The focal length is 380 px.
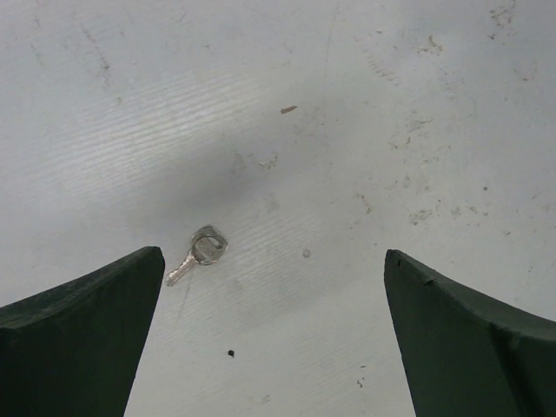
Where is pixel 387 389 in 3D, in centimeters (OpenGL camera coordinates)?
(9.8, -16.2, -33.0)

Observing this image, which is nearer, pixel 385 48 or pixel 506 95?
pixel 385 48

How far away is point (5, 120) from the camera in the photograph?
23.8 centimetres

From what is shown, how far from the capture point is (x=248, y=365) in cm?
29.9

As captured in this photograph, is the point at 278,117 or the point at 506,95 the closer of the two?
the point at 278,117

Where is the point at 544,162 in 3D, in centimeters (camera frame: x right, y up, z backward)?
(23.7, 4.1, -32.7)

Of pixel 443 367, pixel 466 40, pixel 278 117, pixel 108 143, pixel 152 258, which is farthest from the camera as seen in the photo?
pixel 466 40

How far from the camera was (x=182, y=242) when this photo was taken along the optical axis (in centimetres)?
27.4

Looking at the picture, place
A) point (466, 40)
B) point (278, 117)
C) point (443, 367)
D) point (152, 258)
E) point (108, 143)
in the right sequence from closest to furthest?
point (443, 367) < point (152, 258) < point (108, 143) < point (278, 117) < point (466, 40)

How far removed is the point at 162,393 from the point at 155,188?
6.27 inches

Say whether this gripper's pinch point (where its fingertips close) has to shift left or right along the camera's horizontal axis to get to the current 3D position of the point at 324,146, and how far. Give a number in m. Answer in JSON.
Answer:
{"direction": "right", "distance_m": 0.037}

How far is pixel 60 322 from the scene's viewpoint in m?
0.08

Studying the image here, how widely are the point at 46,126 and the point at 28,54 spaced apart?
4.4 centimetres

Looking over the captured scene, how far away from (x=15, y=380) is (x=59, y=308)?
1.7cm

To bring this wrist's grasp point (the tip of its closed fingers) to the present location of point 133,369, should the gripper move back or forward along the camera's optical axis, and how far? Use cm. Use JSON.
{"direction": "back", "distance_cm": 2.6}

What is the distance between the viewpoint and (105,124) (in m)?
0.25

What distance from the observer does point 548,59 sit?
1.025 ft

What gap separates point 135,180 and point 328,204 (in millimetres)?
142

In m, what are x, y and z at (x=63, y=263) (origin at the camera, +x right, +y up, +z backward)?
(-0.147, -0.038, -0.259)

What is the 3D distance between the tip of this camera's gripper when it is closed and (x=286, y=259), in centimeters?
14.4

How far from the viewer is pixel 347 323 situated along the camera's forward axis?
31.2cm

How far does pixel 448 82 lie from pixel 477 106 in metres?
0.03

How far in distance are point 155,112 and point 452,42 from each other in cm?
23.3

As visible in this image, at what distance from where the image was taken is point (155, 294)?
14.0 centimetres

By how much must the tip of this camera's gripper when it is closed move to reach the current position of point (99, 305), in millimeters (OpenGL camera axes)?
(-46, -7, 49)

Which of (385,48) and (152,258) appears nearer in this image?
(152,258)

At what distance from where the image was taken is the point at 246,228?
0.28 meters
